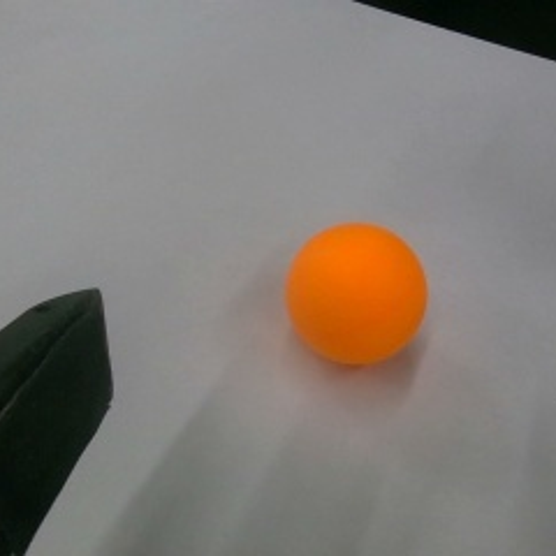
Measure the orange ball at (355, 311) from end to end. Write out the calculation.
Physical span ≈ 3.8 cm
Endpoints: (355, 223), (355, 364)
Span in the image = 364 - 223 = 141 px
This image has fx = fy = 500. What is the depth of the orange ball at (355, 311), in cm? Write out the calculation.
Distance from the camera = focal length * physical span / span in the image = 500 * 3.8 / 141 = 13.5 cm
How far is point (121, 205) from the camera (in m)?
0.191
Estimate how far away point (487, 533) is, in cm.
12.4
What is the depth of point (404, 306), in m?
0.130
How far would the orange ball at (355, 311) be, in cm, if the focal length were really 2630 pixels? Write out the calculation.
Distance from the camera = focal length * physical span / span in the image = 2630 * 3.8 / 141 = 70.9 cm
